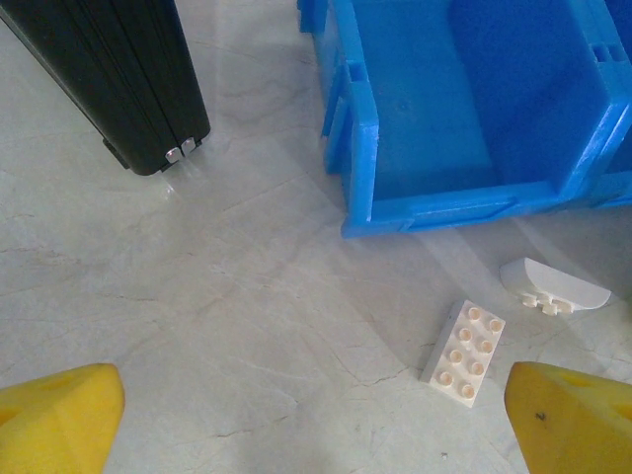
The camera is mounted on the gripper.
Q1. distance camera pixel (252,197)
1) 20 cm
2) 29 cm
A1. 2

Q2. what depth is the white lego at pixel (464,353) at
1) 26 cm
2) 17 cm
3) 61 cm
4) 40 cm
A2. 1

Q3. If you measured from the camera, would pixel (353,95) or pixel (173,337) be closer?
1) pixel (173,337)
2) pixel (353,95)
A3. 2

